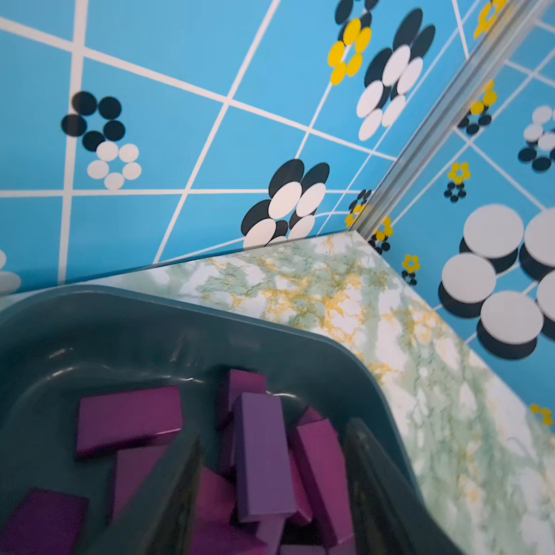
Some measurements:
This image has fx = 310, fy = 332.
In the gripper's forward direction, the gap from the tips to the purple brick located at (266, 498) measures 3.2cm.
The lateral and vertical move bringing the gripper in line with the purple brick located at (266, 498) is 0.1cm to the left and 9.4cm down.
